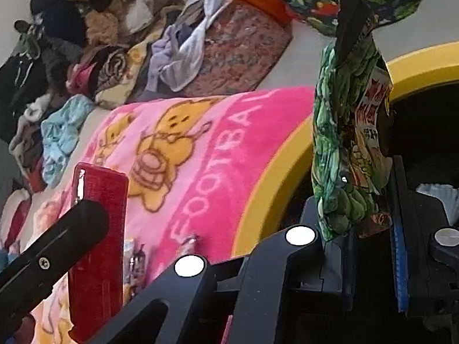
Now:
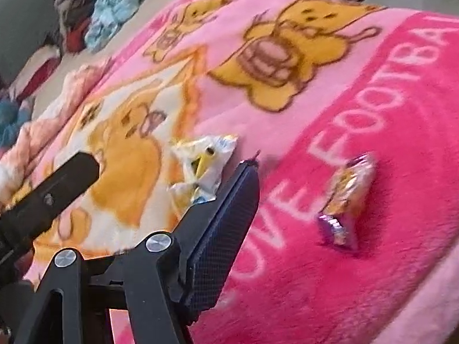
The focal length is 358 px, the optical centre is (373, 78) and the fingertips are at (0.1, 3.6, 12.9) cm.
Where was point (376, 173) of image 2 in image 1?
[197, 246]
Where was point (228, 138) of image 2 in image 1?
[130, 240]
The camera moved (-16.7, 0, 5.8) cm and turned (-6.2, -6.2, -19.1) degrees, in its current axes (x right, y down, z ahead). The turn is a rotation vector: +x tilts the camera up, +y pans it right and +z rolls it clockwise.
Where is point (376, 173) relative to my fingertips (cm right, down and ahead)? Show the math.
Match in image 1: (197, 246)
Lens distortion: too large to triangulate
Estimated depth ≈ 25.3 cm
Right of the camera ≈ 0.2 cm
Down from the camera ≈ 6.9 cm
Offset = (right, down, depth) - fingertips = (0.2, 6.9, 25.3) - (0.1, 3.6, 12.9) = (0.1, 3.3, 12.4) cm
Between the fingers? no
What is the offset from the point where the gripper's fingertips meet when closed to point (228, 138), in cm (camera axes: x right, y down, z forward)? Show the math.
Match in image 1: (130, 240)
Lens distortion: too large to triangulate
Estimated depth ≈ 32.1 cm
Right of the camera ≈ -13.9 cm
Down from the camera ≈ 5.8 cm
Offset = (right, down, depth) - fingertips = (-13.9, 5.8, 32.1) - (0.1, 3.6, 12.9) = (-14.0, 2.2, 19.2) cm
Between the fingers? no
